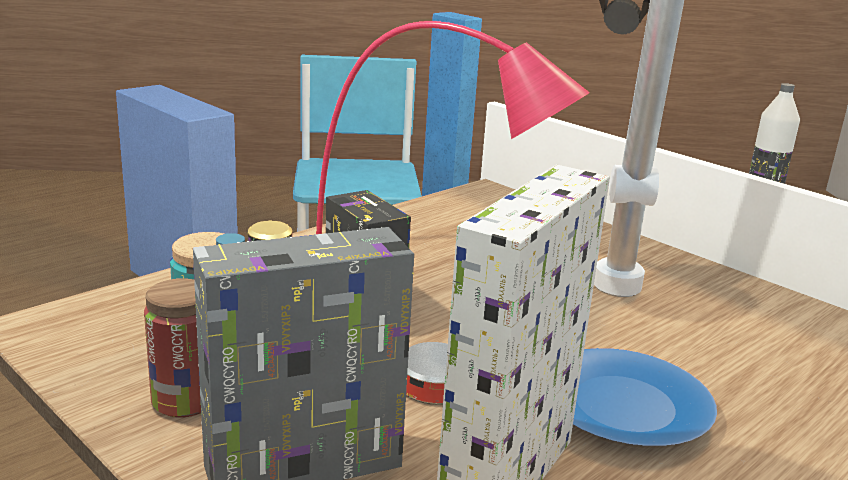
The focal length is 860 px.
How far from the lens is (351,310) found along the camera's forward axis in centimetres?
74.9

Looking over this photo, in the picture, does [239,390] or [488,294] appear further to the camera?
[239,390]

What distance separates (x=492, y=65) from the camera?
4.307 m

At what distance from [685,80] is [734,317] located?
3.500m

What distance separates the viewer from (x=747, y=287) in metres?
1.275

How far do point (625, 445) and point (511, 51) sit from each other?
1.525ft

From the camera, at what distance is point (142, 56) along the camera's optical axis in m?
4.138

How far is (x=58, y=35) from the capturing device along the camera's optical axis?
406.6 cm

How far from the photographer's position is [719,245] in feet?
4.410

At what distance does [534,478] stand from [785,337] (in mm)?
506

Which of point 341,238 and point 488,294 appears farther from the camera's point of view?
point 341,238

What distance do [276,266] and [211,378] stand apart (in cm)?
11.0

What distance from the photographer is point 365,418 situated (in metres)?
0.800

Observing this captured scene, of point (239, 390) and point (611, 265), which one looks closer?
point (239, 390)

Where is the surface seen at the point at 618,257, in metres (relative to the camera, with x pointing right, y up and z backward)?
(0.274, -0.025, -1.210)

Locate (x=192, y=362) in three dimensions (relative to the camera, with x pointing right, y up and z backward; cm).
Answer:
(-23.4, -12.4, -86.9)

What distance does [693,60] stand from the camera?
438.9 cm
